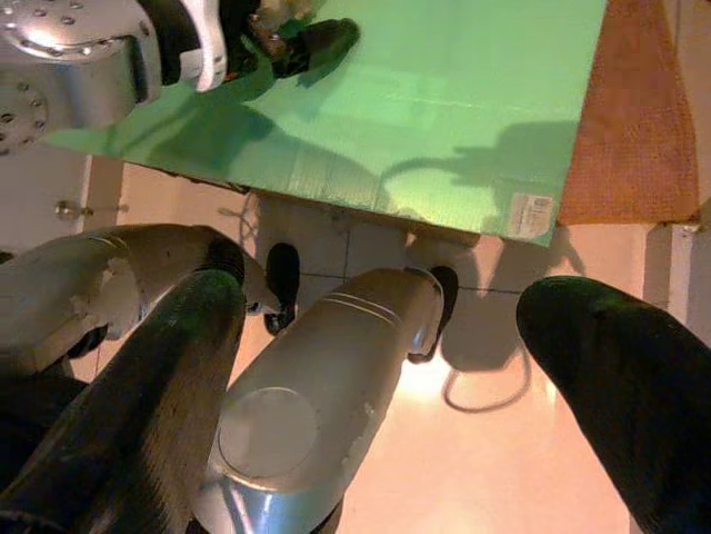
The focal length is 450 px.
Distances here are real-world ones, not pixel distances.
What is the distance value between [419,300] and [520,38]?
231mm

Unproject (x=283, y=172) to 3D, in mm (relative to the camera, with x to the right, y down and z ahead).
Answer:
(-52, -67, 337)

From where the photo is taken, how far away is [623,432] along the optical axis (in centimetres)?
7.2

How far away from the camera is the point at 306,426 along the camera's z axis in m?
0.223

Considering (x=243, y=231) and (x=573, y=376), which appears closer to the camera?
(x=573, y=376)

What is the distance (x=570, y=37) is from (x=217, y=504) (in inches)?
13.76

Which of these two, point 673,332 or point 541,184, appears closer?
point 673,332

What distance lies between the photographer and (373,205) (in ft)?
1.044

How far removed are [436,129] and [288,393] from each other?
0.202 meters

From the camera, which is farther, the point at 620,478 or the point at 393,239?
the point at 393,239

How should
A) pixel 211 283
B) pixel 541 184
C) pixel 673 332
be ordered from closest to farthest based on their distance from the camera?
pixel 673 332 → pixel 211 283 → pixel 541 184

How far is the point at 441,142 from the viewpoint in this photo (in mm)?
311

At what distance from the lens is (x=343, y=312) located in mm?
327

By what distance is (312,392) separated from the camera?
23.7 centimetres

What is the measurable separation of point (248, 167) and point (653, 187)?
643 mm

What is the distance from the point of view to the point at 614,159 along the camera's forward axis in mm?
698

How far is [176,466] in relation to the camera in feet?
0.222

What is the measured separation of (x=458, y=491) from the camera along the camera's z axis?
2.399 ft

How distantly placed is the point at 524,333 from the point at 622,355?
0.100 ft

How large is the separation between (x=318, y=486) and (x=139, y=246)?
0.276 metres

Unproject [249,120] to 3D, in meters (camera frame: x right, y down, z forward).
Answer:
(-0.081, -0.110, 0.348)

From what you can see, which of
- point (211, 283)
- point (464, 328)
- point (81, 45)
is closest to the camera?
point (211, 283)

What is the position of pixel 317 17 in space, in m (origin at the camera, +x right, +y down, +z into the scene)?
(-0.027, -0.184, 0.335)
